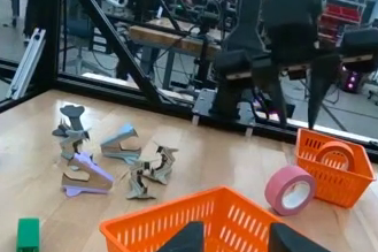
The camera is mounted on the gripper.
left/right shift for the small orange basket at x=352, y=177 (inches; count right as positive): +8
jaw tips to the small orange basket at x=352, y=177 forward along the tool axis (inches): 15
